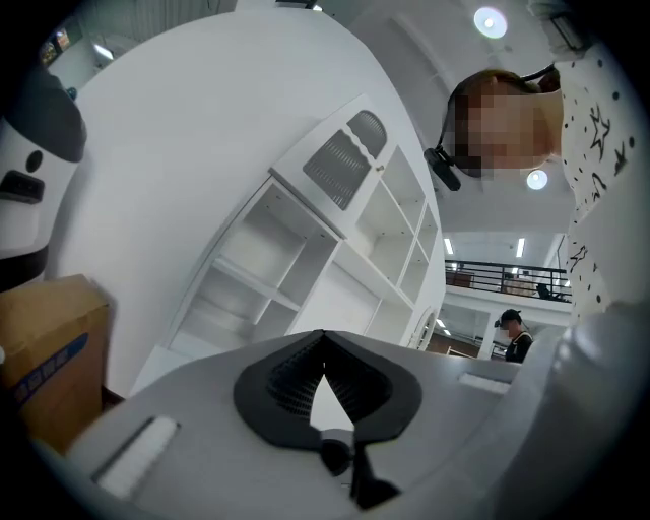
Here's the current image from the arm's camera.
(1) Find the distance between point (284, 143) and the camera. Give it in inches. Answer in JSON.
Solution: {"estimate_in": 22.1}
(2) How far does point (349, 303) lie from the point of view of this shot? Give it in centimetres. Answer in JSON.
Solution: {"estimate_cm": 85.6}
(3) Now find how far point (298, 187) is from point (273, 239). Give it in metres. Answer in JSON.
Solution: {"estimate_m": 0.280}
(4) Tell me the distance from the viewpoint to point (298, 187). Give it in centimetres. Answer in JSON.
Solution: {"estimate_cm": 36.2}
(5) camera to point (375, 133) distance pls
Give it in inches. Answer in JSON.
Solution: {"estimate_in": 20.4}
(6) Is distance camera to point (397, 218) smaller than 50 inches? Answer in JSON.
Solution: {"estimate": true}
